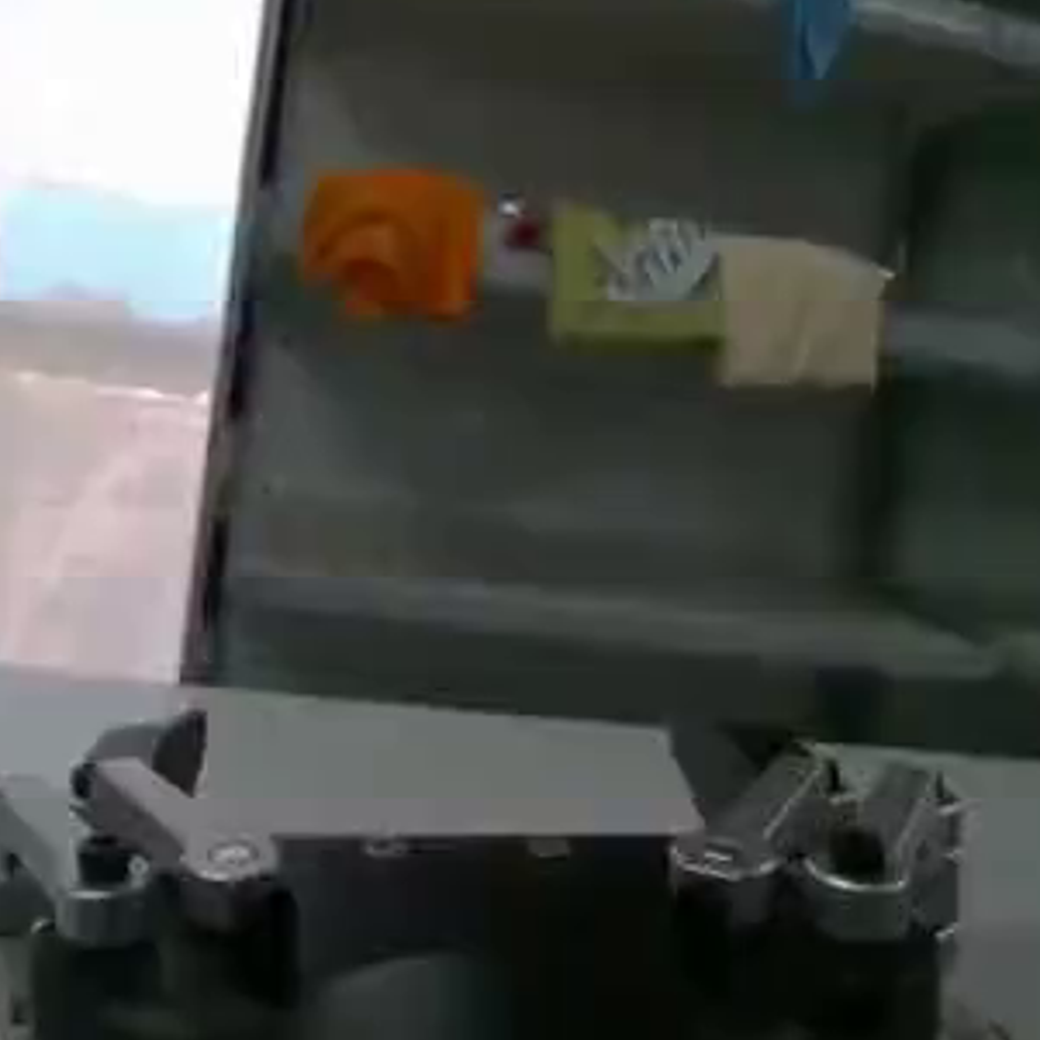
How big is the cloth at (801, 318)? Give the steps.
Actual span ≈ 15.0 cm
Endpoints: (801, 243), (801, 381)
Span in the image = 381 - 243 = 138 px
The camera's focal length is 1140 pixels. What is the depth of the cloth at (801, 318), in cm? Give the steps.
Distance from the camera = focal length * actual span / span in the image = 1140 * 15.0 / 138 = 123.9 cm
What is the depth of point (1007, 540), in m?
1.361
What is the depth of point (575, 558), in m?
1.435
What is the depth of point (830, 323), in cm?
123.8
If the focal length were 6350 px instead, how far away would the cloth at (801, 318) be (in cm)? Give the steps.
Distance from the camera = focal length * actual span / span in the image = 6350 * 15.0 / 138 = 690.2 cm
